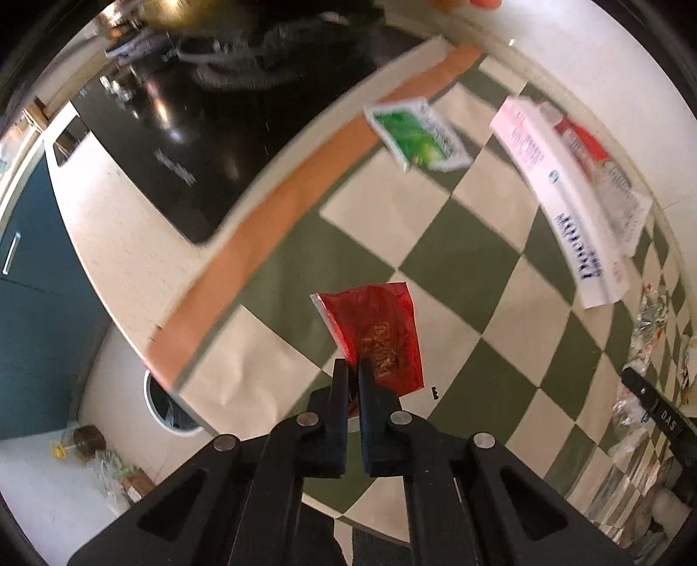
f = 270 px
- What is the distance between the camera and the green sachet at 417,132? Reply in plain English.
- Close to 170 millimetres.
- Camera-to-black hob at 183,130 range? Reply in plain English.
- The depth is 157 millimetres.
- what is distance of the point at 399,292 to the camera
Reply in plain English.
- I'd say 126 millimetres.
